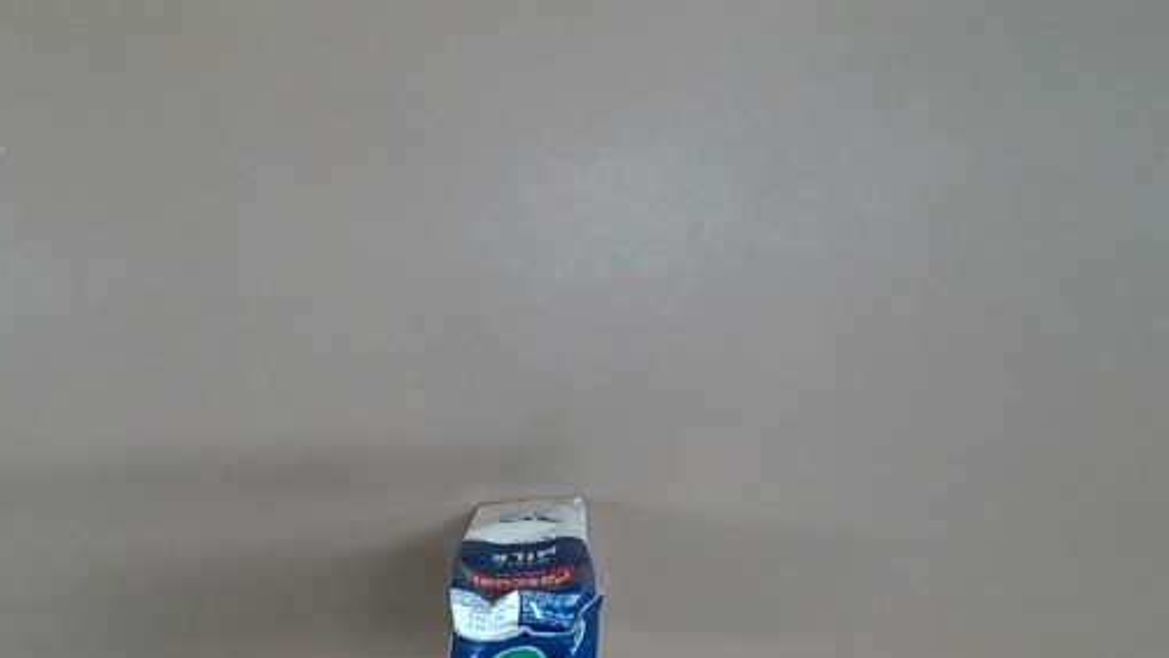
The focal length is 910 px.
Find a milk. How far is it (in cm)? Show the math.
Pixel: (523, 640)
Edges: (448, 605), (600, 609)
Size in the image = √((600 - 448)² + (609 - 605)²) = 152 px
True size ≈ 7.3 cm
Distance from the camera = focal length · true size / size in the image = 910 · 7.3 / 152 = 43.7 cm
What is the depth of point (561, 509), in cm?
57.9
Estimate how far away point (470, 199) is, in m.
0.591
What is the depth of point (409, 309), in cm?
60.0
